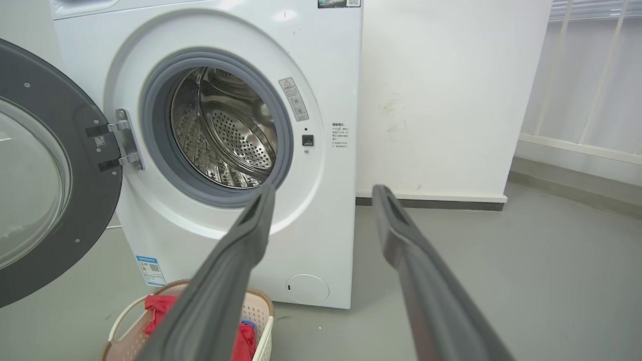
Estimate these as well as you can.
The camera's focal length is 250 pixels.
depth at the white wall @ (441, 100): 94.4 cm.
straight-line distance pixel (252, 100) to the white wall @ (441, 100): 70.2 cm.
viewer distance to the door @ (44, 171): 42.3 cm.
